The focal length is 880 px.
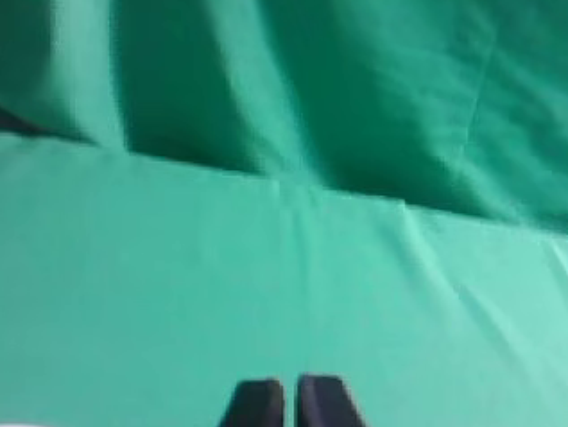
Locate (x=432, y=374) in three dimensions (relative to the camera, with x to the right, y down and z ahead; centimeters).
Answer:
(9.3, 10.0, 55.3)

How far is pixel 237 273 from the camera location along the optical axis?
0.60 metres

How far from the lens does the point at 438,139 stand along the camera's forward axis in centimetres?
77.0

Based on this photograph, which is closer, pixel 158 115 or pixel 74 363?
pixel 74 363

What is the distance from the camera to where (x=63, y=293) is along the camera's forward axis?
53.8 cm

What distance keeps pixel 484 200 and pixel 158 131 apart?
0.30m

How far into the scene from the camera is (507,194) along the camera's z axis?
0.80 metres

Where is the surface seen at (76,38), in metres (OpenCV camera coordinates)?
(-0.163, -0.137, 0.691)

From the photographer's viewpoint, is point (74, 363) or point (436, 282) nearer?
point (74, 363)

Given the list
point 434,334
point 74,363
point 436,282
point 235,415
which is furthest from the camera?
point 436,282

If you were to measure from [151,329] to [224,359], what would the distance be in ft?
0.16

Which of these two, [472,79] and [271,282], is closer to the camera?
[271,282]

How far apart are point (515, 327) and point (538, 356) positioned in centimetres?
3.2

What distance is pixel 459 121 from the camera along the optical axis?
2.519 feet

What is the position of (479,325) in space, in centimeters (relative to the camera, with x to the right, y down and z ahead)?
(13.6, 7.8, 61.7)

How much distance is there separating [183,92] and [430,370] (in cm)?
32.1

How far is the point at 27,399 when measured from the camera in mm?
452

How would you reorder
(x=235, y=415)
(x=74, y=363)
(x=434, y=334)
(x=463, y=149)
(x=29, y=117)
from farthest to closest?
(x=463, y=149)
(x=29, y=117)
(x=434, y=334)
(x=74, y=363)
(x=235, y=415)

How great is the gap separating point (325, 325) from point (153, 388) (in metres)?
0.14

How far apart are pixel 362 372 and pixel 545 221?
0.34 meters

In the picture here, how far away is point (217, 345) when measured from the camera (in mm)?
529

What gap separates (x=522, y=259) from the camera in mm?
723

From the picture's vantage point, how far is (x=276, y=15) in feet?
2.35
